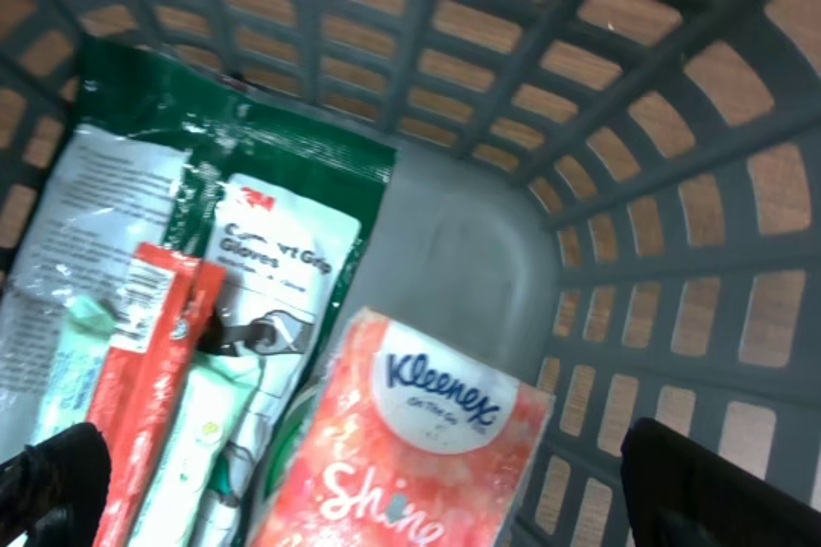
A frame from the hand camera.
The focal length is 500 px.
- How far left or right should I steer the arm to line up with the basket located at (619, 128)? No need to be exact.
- right 8 cm
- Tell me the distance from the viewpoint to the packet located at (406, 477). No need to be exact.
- 12 cm
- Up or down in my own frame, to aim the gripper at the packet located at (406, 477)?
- down
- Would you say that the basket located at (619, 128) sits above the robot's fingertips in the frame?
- yes
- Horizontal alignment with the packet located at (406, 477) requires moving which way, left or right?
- right
